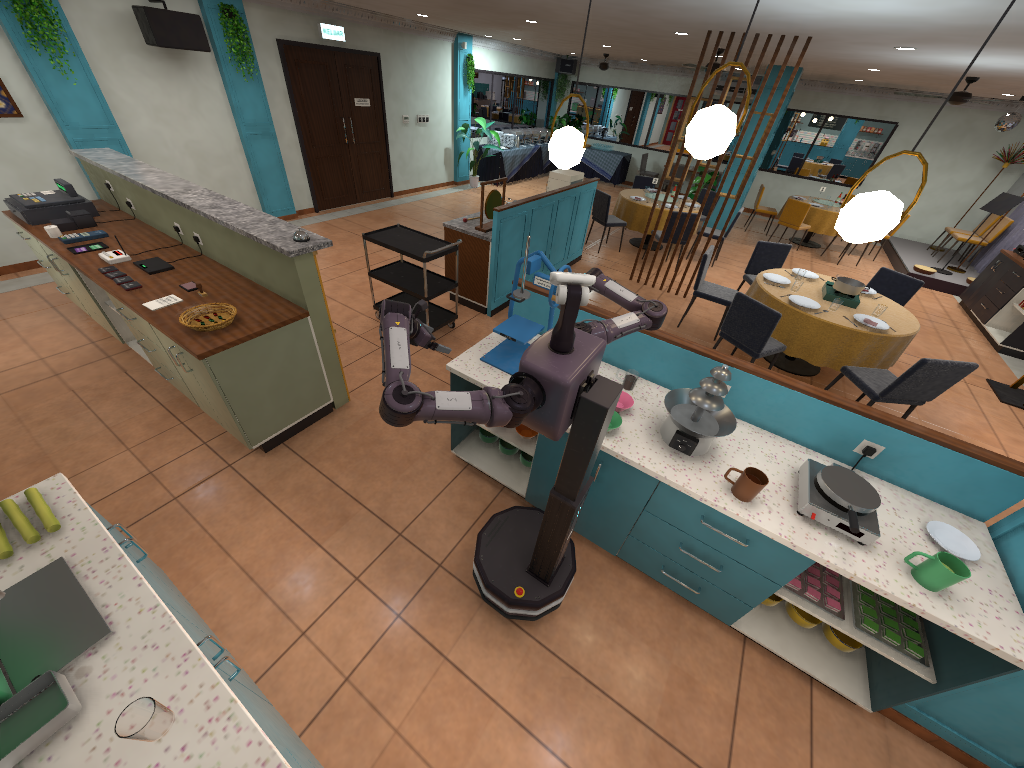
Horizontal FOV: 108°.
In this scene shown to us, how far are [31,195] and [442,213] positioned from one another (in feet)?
16.28

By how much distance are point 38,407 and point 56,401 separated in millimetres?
89

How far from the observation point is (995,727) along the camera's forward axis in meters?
1.45

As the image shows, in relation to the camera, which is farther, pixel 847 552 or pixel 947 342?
pixel 947 342

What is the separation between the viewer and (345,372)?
10.451 feet

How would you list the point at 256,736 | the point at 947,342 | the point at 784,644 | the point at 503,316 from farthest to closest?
the point at 947,342 → the point at 503,316 → the point at 784,644 → the point at 256,736

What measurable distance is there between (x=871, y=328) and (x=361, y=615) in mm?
4302

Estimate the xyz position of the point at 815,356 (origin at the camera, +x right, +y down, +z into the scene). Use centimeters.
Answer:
(270.8, -24.5, 331.9)

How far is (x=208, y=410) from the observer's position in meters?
2.47

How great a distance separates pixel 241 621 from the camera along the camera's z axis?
1.75 meters

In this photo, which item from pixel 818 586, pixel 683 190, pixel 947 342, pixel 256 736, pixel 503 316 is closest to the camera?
pixel 256 736

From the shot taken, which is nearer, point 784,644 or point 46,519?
point 46,519

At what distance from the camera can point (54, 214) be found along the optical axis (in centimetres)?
290.0

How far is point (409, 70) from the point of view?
6.59 metres

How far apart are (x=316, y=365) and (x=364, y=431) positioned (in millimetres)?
565

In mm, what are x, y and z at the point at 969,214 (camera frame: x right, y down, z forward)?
(9266, -3433, 7534)

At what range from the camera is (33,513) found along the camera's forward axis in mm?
1207

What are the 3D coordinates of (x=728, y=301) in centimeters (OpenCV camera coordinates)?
(230.7, -87.9, 396.4)

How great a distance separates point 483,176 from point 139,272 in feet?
26.06

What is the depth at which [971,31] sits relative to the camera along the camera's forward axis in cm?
250.8

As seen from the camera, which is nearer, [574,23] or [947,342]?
[574,23]

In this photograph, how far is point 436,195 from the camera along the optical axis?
7.79m

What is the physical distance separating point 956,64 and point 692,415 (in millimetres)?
5490
